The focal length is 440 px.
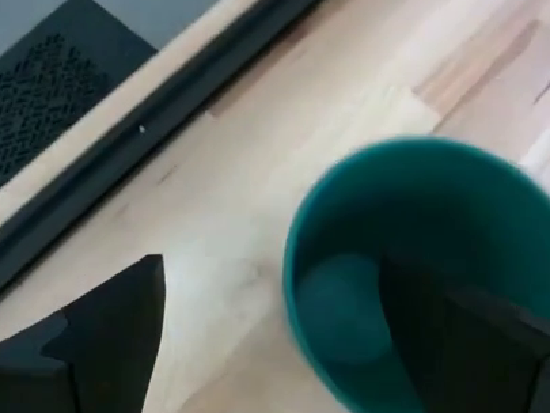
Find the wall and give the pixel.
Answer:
(298, 273)

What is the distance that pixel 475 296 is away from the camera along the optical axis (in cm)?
8.3

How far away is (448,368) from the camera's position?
82 mm

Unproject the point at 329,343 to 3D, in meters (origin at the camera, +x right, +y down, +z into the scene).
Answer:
(0.024, 0.062, 0.205)

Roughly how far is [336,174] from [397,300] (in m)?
0.040

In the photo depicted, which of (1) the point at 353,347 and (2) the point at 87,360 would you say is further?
(1) the point at 353,347

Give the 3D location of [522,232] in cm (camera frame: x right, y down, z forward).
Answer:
(7.2, 0.8, 13.6)

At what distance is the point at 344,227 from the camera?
19.2 cm

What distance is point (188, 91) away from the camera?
23.2 cm

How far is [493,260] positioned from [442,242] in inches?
0.95

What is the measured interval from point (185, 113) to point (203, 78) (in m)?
0.023

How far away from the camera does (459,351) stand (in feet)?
0.258

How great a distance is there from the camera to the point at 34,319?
19.7 centimetres

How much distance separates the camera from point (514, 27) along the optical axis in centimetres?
26.6

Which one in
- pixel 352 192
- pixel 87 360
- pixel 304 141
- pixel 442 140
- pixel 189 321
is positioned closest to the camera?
pixel 87 360

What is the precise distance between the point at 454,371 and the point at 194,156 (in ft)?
0.568

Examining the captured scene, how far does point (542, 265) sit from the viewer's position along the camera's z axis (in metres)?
0.132

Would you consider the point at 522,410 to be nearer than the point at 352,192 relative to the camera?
Yes
